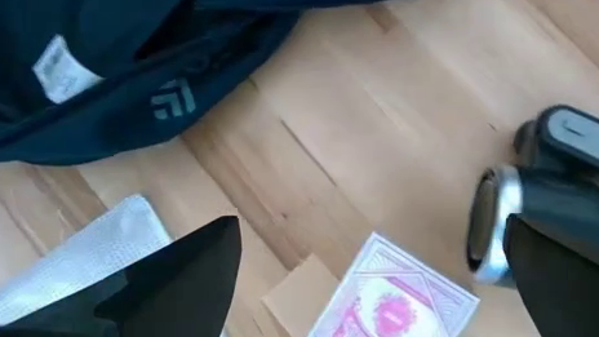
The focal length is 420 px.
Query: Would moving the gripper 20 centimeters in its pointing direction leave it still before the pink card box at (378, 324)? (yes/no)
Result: No
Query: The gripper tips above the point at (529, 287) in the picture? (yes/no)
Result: Yes
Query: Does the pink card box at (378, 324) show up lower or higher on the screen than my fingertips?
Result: Lower
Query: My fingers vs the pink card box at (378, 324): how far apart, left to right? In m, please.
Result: Right: 0.011 meters
